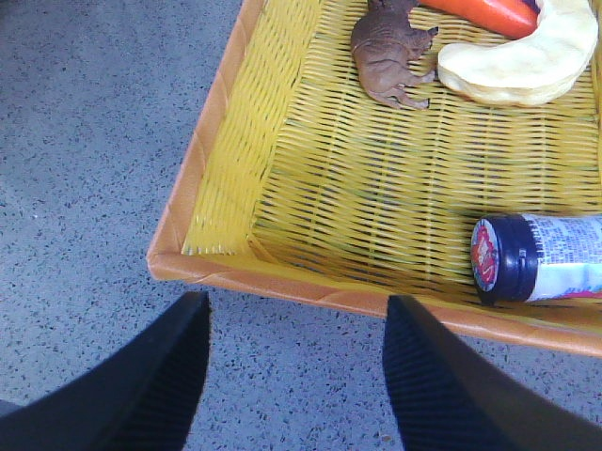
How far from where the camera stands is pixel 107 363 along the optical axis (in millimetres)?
80

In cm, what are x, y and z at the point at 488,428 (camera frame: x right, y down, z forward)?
(2.5, 2.9, 6.2)

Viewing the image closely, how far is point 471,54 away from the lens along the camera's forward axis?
282 millimetres

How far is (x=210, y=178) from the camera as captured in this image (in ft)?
0.72

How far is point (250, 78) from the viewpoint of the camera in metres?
0.25

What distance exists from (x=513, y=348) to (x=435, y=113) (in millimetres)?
145

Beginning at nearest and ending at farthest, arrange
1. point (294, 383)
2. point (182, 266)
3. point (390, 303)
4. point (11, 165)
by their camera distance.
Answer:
point (390, 303)
point (182, 266)
point (294, 383)
point (11, 165)

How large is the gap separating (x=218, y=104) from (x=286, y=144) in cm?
6.5

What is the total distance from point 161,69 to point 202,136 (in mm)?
150

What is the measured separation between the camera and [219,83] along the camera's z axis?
231mm

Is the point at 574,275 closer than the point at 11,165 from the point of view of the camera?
Yes

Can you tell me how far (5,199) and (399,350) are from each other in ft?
0.93

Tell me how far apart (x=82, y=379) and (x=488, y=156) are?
0.843 feet

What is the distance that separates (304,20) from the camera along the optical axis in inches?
12.12

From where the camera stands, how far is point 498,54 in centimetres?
27.8

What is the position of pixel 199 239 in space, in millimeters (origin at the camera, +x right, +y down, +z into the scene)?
(-48, 11, 211)

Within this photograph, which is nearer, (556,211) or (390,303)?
(390,303)

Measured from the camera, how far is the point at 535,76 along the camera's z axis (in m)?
0.27

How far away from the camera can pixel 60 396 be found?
69 mm

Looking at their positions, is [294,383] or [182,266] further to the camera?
[294,383]

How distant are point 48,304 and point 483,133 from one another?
0.889ft

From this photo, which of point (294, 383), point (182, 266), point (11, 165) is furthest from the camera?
point (11, 165)

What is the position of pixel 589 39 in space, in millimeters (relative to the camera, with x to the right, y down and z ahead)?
(165, -102, 269)
